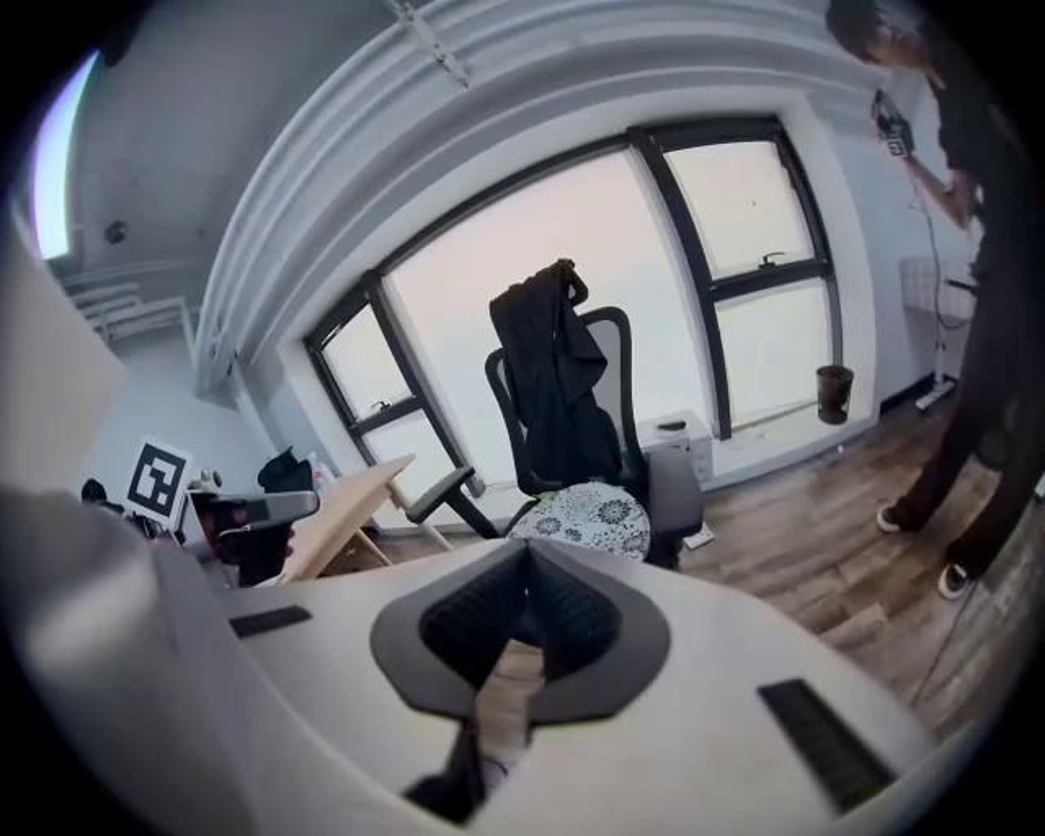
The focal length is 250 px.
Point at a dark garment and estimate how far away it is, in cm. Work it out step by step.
Location: (552, 366)
Endpoints: (508, 390), (606, 365)
Apparent size = sqrt((606 - 508)^2 + (390 - 365)^2) = 101 px
Real size: about 32.5 cm
Distance from the camera = focal length * real size / apparent size = 250 * 32.5 / 101 = 80.4 cm
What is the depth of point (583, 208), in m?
0.980
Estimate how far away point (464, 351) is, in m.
1.427
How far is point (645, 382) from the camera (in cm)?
122.5
